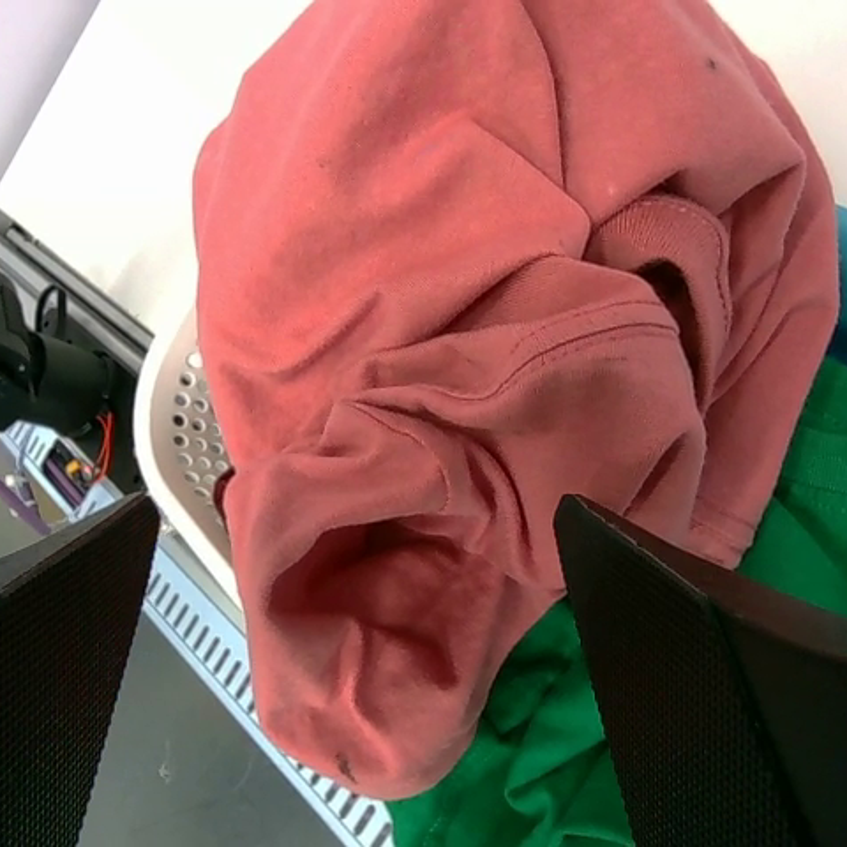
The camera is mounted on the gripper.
[INFO] tool tip to the green garment seen at <533, 784> (millimetres): 140
